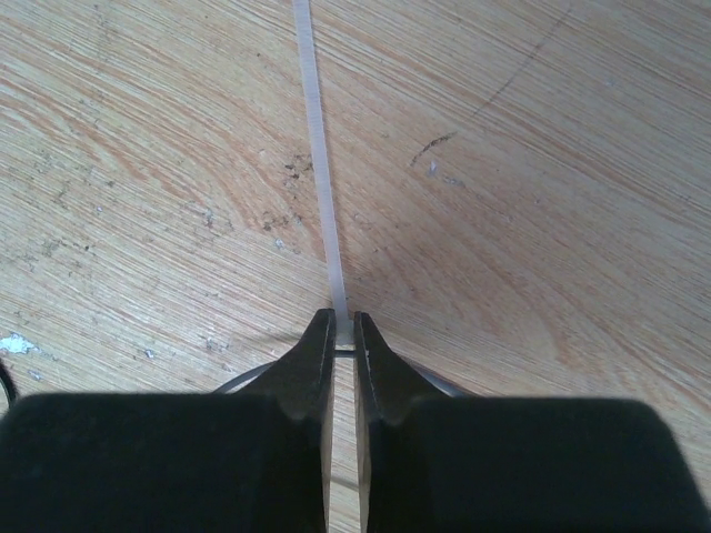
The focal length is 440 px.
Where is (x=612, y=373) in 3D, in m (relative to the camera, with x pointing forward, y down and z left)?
(0.156, 0.038, -0.092)

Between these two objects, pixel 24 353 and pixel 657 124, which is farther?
pixel 24 353

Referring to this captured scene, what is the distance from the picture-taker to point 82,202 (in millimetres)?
149

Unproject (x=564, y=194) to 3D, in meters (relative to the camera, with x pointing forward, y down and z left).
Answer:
(0.139, -0.024, -0.066)

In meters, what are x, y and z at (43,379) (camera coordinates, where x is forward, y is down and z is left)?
(0.171, 0.044, 0.124)

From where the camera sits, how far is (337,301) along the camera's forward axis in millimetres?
154

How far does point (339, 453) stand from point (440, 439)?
0.15m

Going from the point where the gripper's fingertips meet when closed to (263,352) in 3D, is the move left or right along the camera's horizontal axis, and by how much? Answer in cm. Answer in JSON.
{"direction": "left", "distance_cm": 2.9}

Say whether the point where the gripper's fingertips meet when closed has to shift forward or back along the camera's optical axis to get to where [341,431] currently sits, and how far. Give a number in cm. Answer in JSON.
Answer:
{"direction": "forward", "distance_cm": 2.1}

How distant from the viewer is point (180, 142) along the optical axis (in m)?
0.14

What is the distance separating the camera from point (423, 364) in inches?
6.26

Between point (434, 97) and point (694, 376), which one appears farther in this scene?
point (694, 376)

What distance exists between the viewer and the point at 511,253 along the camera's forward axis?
0.478 feet

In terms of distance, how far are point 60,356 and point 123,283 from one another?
4.3 centimetres

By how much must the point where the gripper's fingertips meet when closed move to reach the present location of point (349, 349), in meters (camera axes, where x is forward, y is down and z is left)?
(0.010, 0.011, -0.003)

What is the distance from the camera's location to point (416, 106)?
0.13 metres

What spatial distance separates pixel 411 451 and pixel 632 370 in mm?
157

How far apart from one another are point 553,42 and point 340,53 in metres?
0.06

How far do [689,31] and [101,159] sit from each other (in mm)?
185

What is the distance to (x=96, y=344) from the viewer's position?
16.5 cm

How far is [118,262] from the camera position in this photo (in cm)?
15.5

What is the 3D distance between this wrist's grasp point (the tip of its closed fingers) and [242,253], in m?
0.04

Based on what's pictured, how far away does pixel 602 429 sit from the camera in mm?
31
